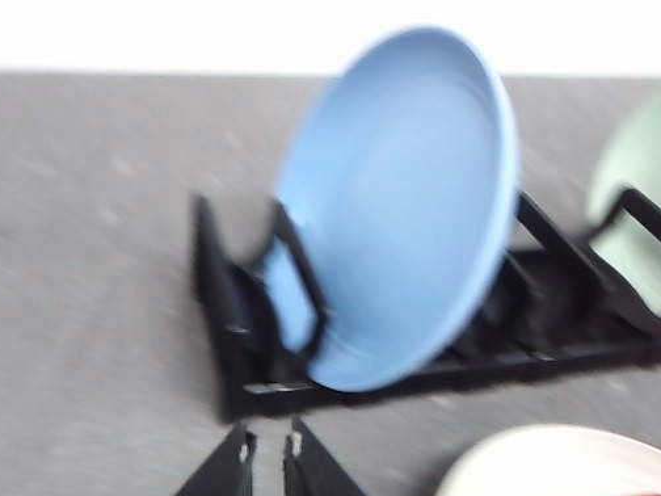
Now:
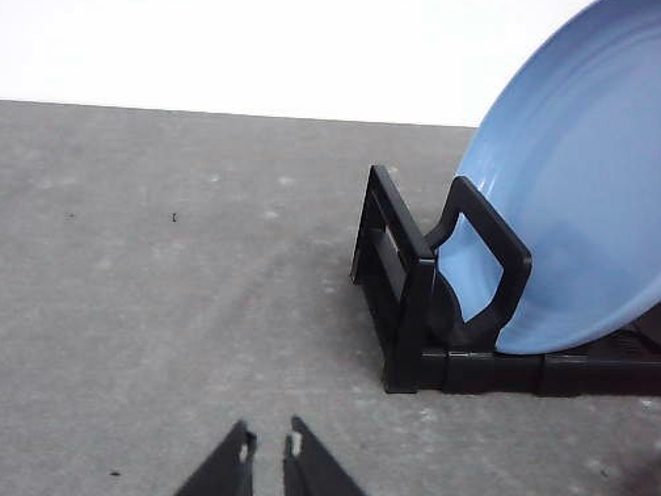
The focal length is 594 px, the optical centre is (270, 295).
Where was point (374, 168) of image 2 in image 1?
[199, 196]
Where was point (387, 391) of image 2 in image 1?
[222, 424]
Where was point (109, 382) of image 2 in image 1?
out of view
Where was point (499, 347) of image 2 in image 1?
[310, 378]
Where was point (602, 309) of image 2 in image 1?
[391, 357]
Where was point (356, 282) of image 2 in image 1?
[196, 299]
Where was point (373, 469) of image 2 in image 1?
out of view
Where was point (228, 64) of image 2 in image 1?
[48, 17]
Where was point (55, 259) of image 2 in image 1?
out of view
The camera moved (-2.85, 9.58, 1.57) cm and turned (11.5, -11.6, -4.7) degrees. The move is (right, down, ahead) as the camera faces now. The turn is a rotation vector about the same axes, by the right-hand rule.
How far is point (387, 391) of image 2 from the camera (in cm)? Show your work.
In image 1: (222, 424)
Lens distortion: small
Corrected for the turn = (222, 424) rotated by (-11.5, 11.6, 4.7) degrees = (327, 557)
Disparity in y = 557 - 391 = 166 px
Pixels from centre = 557 - 295 = 262 px
Depth = (focal length * move down - pixels from centre * move ahead) / disparity = (594 * 9.58 - 262 * 1.57) / 166 = (5690.52 - 411.34) / 166 = 5279.18 / 166 = 31.8 cm
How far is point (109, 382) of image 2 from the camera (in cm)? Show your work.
In image 1: out of view, so can't triangulate
Estimated depth: about 30.3 cm
